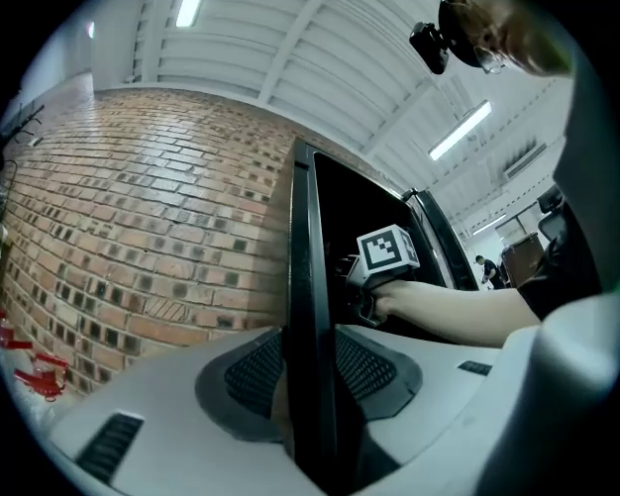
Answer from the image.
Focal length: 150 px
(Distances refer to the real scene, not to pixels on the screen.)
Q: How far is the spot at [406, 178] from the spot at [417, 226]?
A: 2573 mm
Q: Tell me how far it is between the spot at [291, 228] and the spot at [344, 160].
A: 237 mm
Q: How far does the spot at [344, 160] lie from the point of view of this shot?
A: 286 mm
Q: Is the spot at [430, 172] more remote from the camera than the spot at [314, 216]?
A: yes
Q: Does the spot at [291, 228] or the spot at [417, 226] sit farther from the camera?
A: the spot at [417, 226]
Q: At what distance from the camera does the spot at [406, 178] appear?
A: 2179 mm
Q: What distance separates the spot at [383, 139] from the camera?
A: 1572 mm
